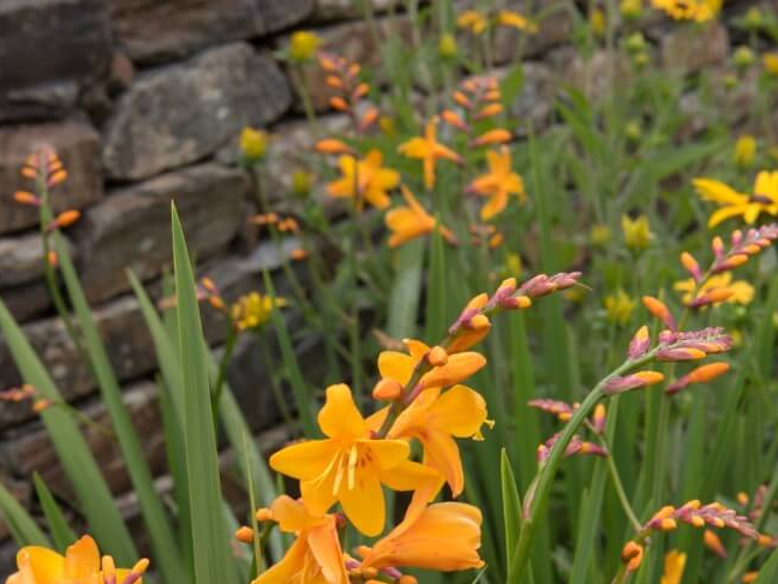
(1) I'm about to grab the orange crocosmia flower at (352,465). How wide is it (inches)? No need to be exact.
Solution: 2 in.
